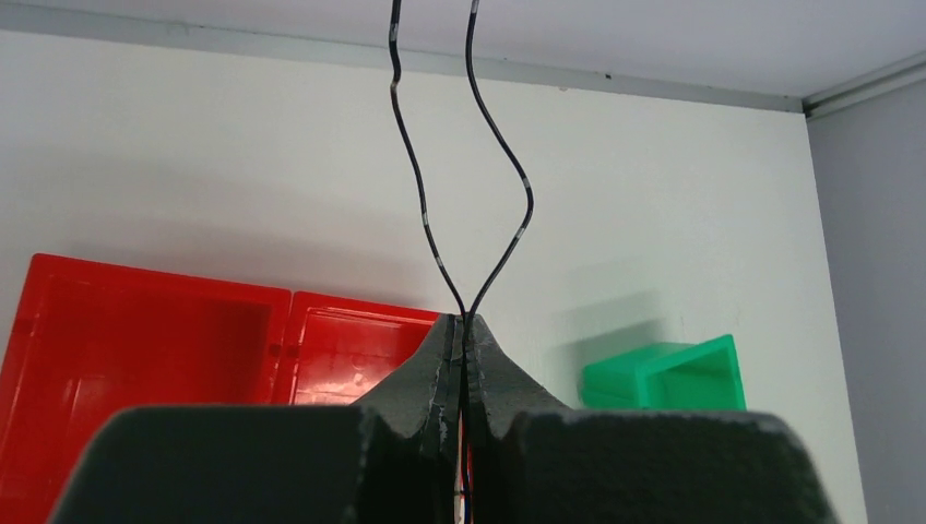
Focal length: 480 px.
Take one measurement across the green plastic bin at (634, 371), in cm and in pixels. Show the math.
Actual span ≈ 13.3 cm
Edges: (583, 372), (738, 372)
Apparent span = 738 - 583 = 155 px
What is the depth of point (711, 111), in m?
0.549
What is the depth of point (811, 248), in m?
0.603
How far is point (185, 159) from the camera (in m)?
0.324
